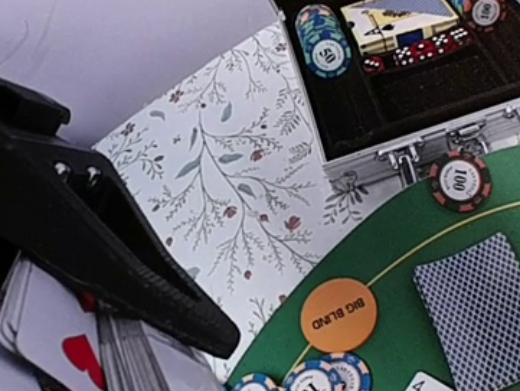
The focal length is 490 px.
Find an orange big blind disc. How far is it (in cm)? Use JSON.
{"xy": [337, 312], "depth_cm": 29.2}
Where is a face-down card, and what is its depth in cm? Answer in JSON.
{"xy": [486, 312], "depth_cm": 24.4}
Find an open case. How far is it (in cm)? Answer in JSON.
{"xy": [415, 36], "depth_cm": 34.7}
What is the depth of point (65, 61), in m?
0.522
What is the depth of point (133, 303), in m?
0.116
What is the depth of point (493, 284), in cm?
24.8
